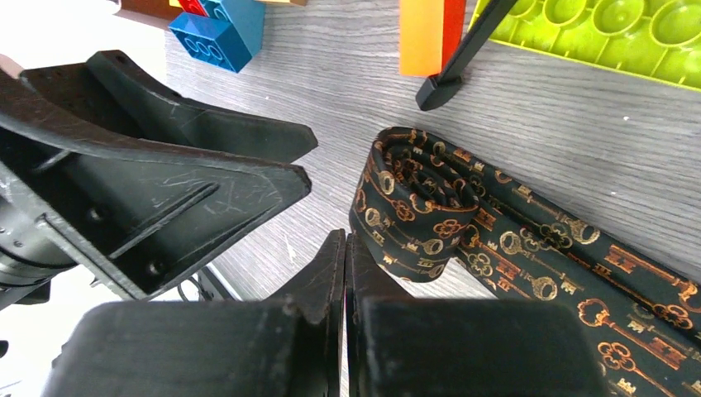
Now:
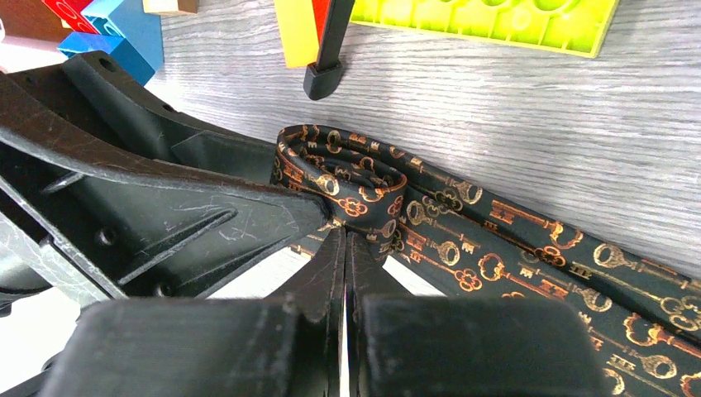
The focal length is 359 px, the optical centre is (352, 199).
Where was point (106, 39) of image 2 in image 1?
[213, 22]
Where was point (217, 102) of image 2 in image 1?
[311, 96]
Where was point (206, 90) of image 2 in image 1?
[301, 82]
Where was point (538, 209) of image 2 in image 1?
[668, 264]
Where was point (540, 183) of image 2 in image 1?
[677, 237]
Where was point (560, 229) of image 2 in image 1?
[693, 290]
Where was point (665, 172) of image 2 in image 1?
out of view
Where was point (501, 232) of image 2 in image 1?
[614, 280]
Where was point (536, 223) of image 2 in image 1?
[662, 278]
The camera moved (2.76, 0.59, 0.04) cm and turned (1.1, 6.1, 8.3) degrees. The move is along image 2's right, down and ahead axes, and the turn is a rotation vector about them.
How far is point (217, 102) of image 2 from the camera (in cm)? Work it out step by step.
Match in image 1: (311, 96)
Lens distortion: small
Corrected for the turn = (311, 96) rotated by (-1.1, -6.1, -8.3) degrees = (258, 111)
Disparity in x = 258 - 217 = 41 px
Pixels from centre = 258 - 352 = -94 px
Depth = (focal length × move right - pixels from centre × move ahead) / disparity = (359 × 2.76 - (-94) × 0.04) / 41 = (990.84 - (-3.76)) / 41 = 994.6 / 41 = 24.3 cm
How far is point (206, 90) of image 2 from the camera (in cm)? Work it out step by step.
Match in image 1: (301, 82)
Lens distortion: small
Corrected for the turn = (301, 82) rotated by (-1.1, -6.1, -8.3) degrees = (245, 98)
Disparity in x = 245 - 206 = 39 px
Pixels from centre = 245 - 352 = -107 px
Depth = (focal length × move right - pixels from centre × move ahead) / disparity = (359 × 2.76 - (-107) × 0.04) / 39 = (990.84 - (-4.28)) / 39 = 995.12 / 39 = 25.5 cm
